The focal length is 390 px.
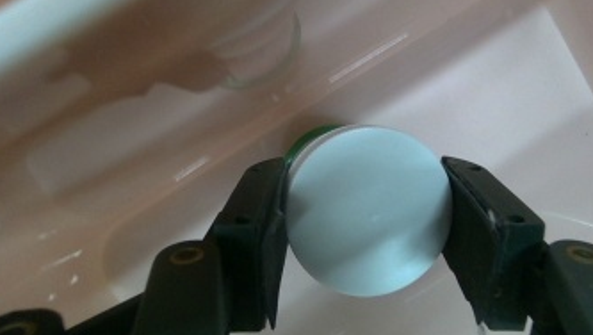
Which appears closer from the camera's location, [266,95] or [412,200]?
[412,200]

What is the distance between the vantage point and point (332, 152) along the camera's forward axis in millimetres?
83

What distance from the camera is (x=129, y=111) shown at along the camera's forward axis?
146 millimetres

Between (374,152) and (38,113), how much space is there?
127mm

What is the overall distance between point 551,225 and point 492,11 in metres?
0.091

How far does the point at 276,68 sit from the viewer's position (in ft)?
0.478

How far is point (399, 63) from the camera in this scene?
5.77 inches

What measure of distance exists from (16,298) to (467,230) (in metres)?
0.163

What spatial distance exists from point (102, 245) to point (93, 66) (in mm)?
66

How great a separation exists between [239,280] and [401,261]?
0.035m

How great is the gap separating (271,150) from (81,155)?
70mm

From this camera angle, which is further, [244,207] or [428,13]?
[428,13]

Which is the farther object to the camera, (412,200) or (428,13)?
(428,13)

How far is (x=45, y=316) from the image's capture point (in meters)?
0.060

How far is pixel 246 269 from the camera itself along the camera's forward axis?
0.073 metres

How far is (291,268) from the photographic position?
0.503 ft

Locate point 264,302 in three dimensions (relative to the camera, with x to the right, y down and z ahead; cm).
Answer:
(-0.6, 2.6, 7.5)

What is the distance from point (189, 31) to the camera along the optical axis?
14.3 cm

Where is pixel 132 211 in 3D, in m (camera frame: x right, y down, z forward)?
(-0.061, 0.016, 0.150)

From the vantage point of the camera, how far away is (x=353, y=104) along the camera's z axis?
0.148m

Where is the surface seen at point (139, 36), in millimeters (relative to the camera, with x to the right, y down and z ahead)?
(-56, -47, 143)
